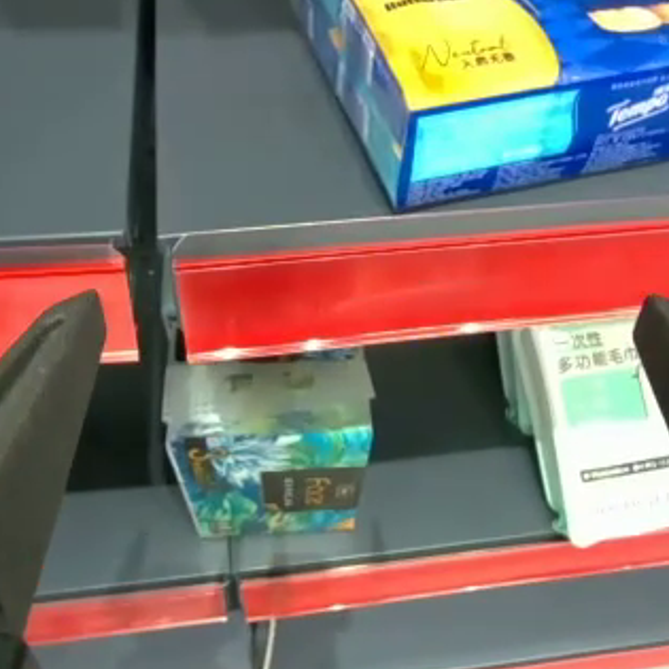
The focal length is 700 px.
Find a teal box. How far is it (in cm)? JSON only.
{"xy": [266, 417], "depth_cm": 43.9}
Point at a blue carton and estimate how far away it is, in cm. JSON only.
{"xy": [525, 71], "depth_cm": 21.6}
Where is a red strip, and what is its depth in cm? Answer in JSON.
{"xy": [408, 289], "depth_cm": 25.4}
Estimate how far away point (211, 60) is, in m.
0.299
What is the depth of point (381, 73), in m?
0.227
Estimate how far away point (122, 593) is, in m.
0.599
